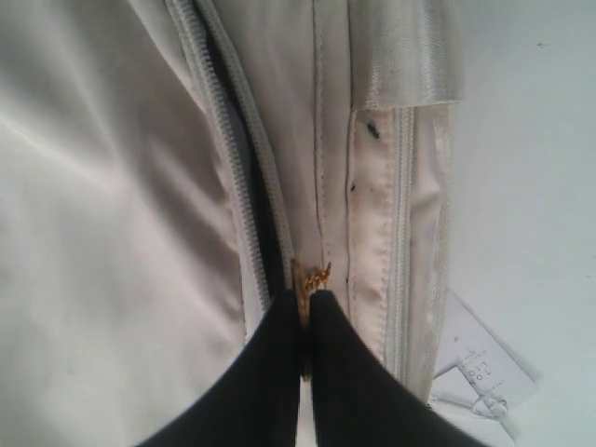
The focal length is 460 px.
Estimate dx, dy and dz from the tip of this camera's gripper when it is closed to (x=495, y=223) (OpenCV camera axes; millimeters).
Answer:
(125, -19, 173)

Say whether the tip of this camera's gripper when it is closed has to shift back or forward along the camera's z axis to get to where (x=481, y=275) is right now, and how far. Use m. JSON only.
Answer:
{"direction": "forward", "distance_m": 0.179}

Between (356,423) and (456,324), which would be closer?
(356,423)

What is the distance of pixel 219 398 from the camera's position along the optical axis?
0.072 metres

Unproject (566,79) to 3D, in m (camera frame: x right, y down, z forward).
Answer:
(0.161, -0.074, 0.276)

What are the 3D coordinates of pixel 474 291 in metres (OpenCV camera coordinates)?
(0.116, 0.057, 0.300)

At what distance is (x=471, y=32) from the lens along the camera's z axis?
0.930 ft

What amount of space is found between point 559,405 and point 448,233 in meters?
0.130

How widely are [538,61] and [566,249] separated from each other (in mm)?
115

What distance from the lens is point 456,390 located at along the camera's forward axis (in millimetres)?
309

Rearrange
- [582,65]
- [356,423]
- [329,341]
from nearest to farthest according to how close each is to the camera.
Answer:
1. [356,423]
2. [329,341]
3. [582,65]

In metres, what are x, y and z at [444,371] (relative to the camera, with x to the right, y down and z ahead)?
(0.099, 0.112, 0.310)

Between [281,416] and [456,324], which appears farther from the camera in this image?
[456,324]

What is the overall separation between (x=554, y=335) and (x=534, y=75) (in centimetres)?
16.2

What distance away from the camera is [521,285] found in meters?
0.293

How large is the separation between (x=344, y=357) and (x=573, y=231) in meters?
0.255

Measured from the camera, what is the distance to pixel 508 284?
0.295 meters

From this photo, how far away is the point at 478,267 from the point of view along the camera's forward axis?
0.978 feet

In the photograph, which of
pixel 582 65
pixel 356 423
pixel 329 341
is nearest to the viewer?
pixel 356 423

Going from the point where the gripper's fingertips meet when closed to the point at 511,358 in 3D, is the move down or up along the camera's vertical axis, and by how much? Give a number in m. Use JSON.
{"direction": "down", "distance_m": 0.068}

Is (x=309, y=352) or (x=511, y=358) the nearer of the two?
(x=309, y=352)

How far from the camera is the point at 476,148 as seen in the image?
0.291 meters

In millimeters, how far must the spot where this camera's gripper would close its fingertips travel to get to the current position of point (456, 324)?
218

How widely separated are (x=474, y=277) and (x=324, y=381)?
25.0 cm

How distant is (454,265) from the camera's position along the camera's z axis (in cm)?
30.2

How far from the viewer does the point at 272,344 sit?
0.089m
